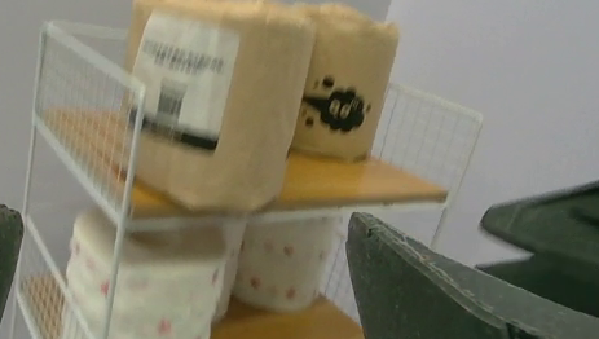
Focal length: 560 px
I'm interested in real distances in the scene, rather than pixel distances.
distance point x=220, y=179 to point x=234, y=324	24.0 cm.
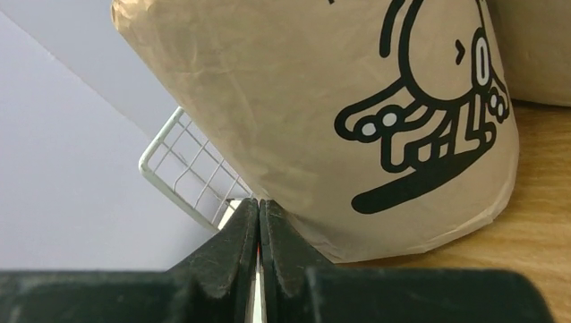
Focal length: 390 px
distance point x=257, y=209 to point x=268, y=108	3.7 cm.
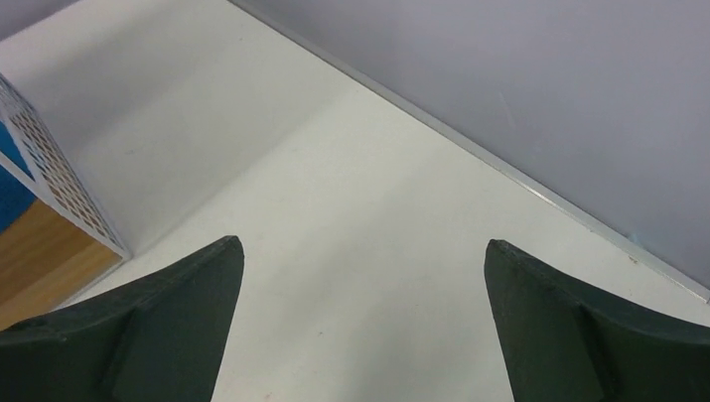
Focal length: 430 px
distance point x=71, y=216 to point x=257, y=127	15.5 cm.
